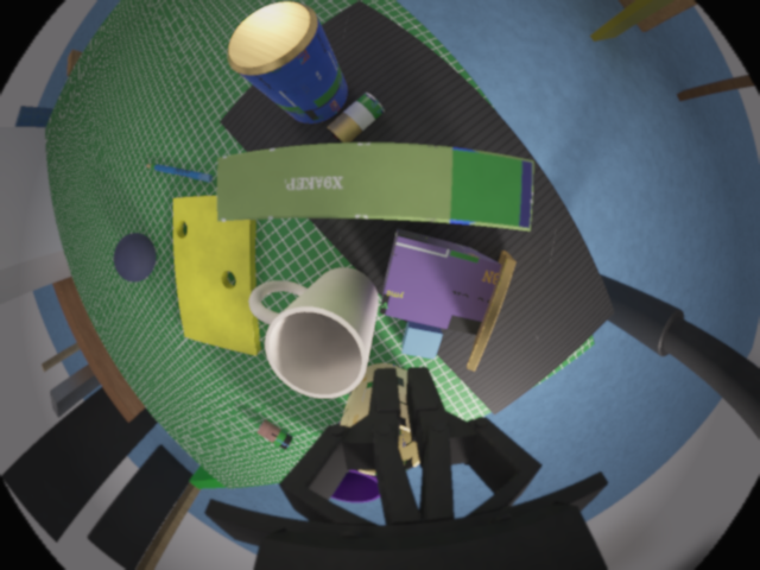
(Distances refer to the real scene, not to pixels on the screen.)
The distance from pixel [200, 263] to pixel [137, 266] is 0.095 m.
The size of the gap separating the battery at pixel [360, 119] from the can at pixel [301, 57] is 0.009 m.
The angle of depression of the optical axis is 74 degrees.
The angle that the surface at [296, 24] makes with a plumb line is 90 degrees.
